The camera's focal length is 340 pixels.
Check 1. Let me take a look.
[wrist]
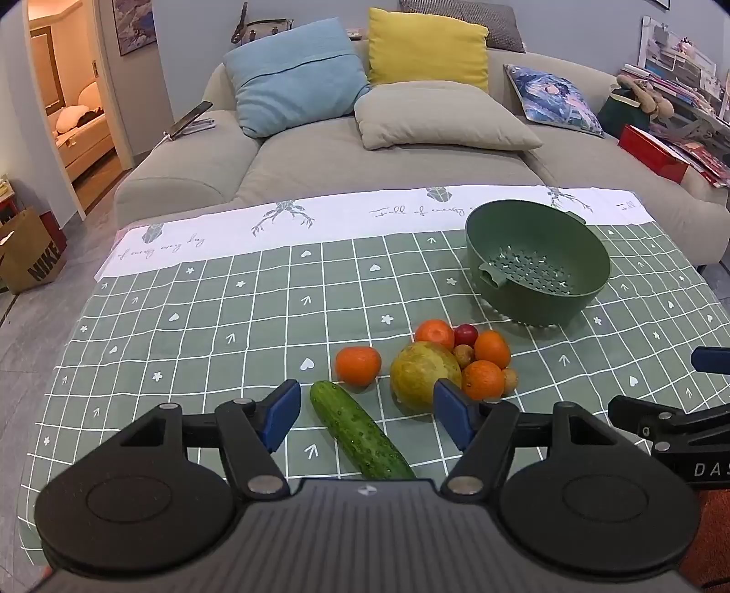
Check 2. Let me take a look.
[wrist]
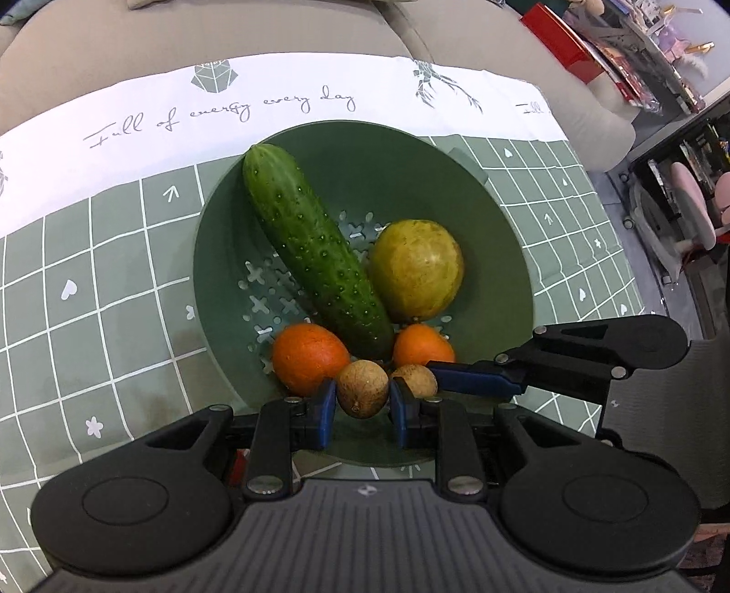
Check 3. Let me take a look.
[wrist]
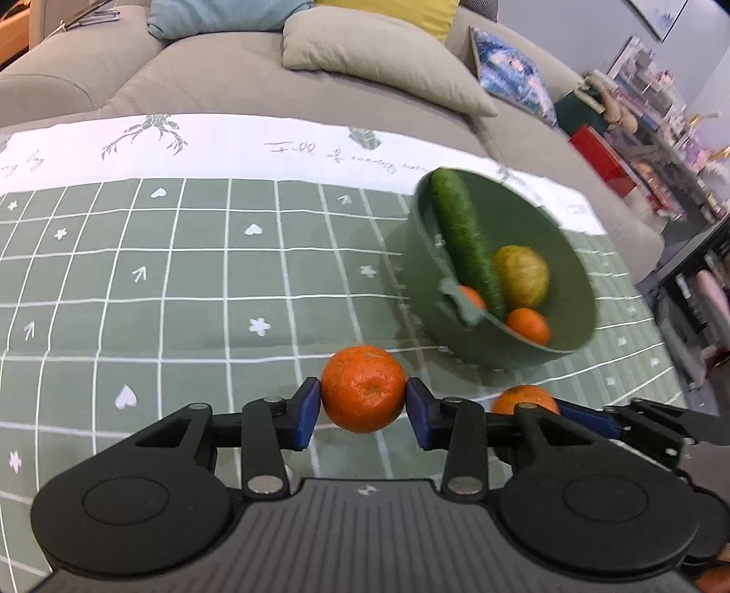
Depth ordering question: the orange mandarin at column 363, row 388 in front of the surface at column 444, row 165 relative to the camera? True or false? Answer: true
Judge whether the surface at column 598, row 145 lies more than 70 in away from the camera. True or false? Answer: false
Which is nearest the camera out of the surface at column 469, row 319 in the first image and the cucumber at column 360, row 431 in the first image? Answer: the cucumber at column 360, row 431 in the first image
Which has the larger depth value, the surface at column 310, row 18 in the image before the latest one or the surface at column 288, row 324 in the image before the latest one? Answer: the surface at column 310, row 18 in the image before the latest one
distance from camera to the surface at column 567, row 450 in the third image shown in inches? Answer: approximately 2.5 in
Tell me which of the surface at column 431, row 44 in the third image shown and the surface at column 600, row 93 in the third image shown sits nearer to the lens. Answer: the surface at column 431, row 44 in the third image shown
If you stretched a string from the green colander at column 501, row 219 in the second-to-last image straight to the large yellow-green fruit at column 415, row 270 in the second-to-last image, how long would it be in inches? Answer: approximately 2.8 in
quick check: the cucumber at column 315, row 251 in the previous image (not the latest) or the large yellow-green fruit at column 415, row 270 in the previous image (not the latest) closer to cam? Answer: the cucumber
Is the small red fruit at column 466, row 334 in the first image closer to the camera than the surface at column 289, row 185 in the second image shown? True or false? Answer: false
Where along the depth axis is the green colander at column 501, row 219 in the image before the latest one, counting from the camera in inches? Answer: approximately 8.3 in
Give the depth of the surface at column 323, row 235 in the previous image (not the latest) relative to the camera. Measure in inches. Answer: approximately 6.8 in
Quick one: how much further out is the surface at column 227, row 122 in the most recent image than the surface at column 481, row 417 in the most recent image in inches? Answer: approximately 10.8 in
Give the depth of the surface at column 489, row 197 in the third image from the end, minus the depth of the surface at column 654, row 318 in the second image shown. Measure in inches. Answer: 18.6 in
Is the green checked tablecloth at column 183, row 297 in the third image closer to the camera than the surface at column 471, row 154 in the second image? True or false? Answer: true
